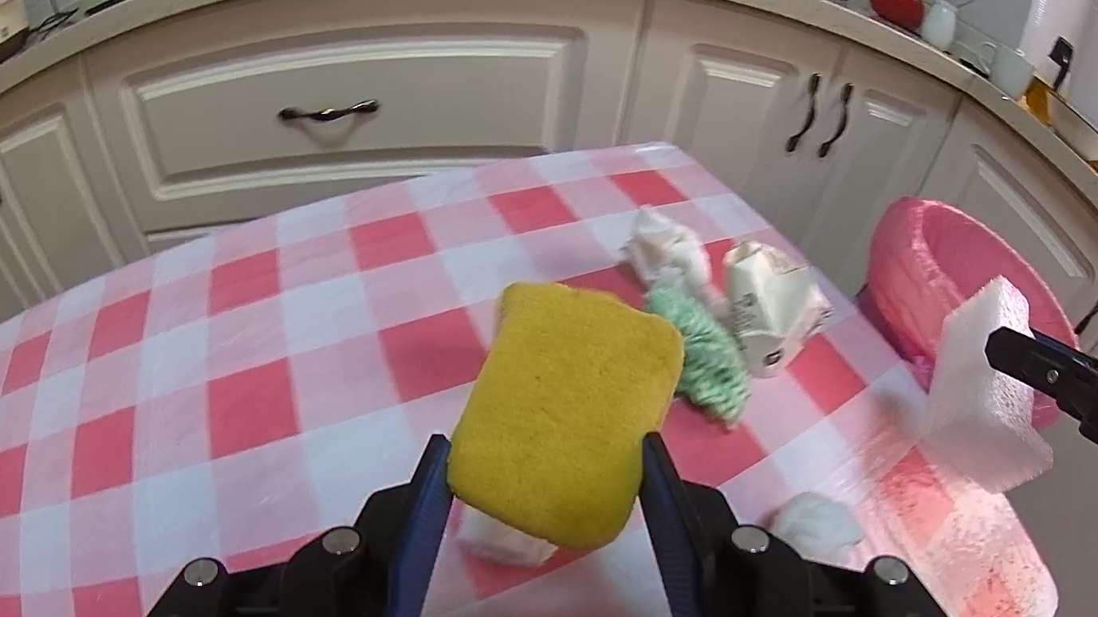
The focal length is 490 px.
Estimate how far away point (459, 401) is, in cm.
26.0
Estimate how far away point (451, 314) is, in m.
0.302
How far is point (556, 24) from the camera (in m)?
0.479
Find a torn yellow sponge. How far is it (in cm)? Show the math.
Position in the image: (577, 379)
Edges: (476, 381), (641, 440)
Span in the image = √((641 - 476)² + (440 - 381)²) = 175 px
True span ≈ 4.4 cm
Depth = focal length · true span / span in the image = 490 · 4.4 / 175 = 12.3 cm
